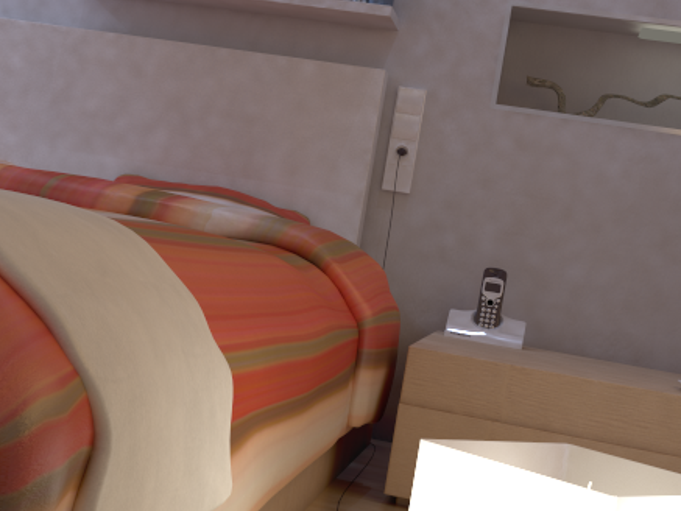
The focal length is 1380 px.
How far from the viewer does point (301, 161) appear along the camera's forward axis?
3.75 m

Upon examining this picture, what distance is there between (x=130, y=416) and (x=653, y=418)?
6.26 feet

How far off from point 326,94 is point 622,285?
3.06ft

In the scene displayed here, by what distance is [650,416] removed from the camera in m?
2.80

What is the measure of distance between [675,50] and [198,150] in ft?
4.56

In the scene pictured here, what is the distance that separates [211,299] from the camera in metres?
1.59

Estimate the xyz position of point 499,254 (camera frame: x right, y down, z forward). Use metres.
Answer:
(0.42, 0.00, 3.78)

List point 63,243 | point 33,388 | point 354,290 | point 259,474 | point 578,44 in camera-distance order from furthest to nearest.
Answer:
point 578,44
point 354,290
point 259,474
point 63,243
point 33,388

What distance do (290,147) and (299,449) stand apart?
1.83 meters

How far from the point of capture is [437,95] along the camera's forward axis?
3.81 m

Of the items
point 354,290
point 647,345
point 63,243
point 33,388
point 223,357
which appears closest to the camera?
point 33,388

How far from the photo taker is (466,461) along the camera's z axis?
1355 millimetres

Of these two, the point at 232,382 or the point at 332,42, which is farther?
the point at 332,42

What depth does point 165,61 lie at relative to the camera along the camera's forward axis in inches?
150

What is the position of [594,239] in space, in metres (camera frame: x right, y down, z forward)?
(0.67, -0.05, 3.74)

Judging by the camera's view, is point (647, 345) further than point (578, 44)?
No

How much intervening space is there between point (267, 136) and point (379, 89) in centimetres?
33

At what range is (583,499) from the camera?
1.27 meters

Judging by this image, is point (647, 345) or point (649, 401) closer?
point (649, 401)

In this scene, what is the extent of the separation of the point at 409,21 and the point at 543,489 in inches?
105

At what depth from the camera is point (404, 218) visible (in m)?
3.81

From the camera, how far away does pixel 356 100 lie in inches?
147

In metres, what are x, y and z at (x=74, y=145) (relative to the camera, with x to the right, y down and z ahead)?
(-0.75, -0.31, 3.84)
